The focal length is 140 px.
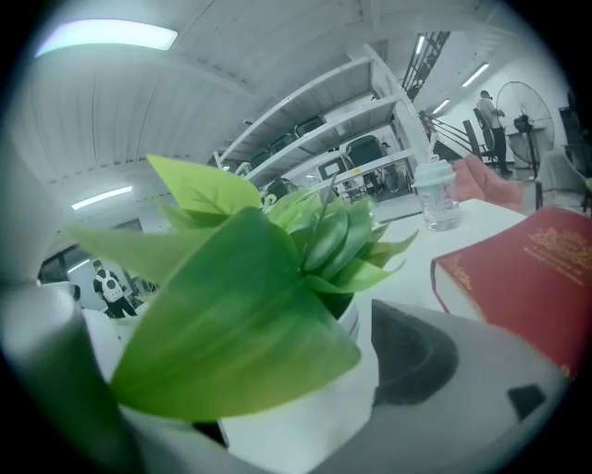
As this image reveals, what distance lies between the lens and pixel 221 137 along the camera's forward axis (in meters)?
2.13

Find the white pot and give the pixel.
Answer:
(319, 408)

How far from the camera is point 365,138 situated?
93.3cm

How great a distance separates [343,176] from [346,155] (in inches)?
9.37

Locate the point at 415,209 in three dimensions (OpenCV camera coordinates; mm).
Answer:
(896, -188, 841)

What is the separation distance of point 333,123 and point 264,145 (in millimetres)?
1098

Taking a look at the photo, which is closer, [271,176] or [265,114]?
[265,114]

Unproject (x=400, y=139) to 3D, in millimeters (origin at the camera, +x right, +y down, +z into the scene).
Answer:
(1079, -977, 1055)

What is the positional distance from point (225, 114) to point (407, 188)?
169.88 inches

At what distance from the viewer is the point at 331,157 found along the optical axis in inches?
43.61

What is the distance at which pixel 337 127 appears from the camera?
3.084ft

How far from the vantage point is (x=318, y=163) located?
3.819 ft

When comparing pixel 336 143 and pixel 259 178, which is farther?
pixel 259 178

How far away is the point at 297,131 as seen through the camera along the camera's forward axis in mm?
1113

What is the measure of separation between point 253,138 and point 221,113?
3.999 ft

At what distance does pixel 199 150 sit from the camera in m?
2.32

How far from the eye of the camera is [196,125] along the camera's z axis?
5.467ft

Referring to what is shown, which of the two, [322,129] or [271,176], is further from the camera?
[271,176]
